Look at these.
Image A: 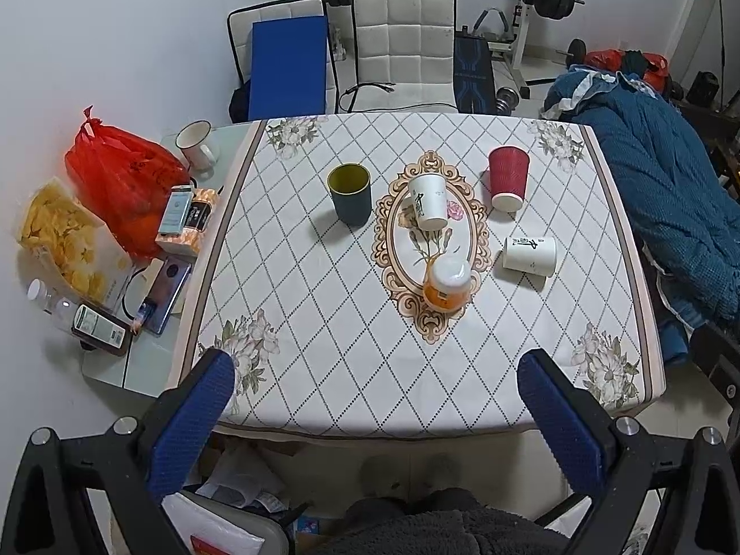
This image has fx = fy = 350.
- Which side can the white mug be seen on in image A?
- Right
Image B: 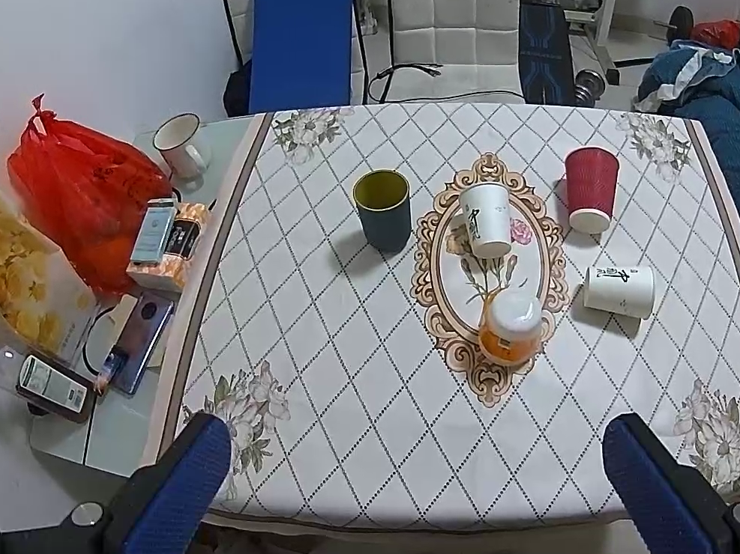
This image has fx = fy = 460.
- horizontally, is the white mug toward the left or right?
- Right
